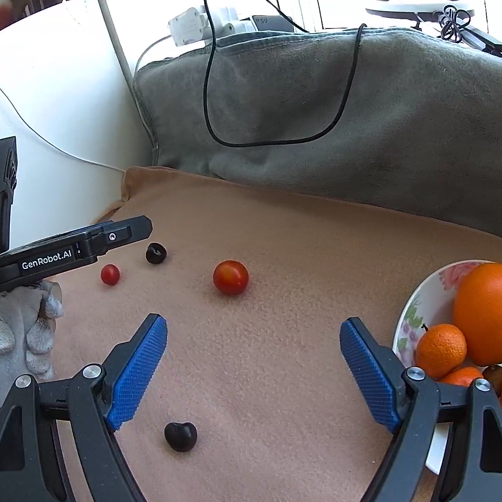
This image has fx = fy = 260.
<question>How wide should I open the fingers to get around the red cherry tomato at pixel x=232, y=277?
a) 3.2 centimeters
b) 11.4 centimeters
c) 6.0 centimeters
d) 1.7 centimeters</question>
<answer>a</answer>
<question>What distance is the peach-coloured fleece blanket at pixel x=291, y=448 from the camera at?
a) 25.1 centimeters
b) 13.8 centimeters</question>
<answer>b</answer>
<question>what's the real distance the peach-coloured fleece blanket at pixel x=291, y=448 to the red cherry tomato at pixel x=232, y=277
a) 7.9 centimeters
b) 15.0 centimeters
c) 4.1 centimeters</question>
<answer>b</answer>
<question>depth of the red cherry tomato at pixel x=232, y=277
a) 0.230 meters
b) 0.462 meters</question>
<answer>a</answer>
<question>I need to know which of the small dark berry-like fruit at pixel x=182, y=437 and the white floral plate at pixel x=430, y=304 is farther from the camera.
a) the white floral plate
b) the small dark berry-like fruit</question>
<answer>a</answer>
